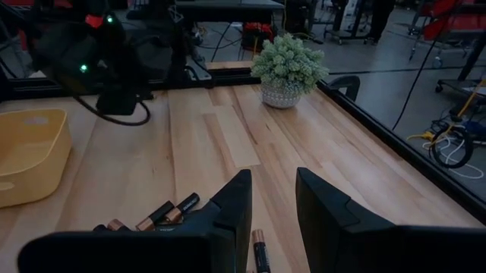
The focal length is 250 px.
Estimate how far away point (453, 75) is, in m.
3.25
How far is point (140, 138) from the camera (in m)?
0.43
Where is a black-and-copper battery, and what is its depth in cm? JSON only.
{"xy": [175, 216], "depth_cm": 30.0}
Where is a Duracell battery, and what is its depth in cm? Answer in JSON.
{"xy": [262, 262], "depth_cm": 25.7}
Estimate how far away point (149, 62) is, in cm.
39.3
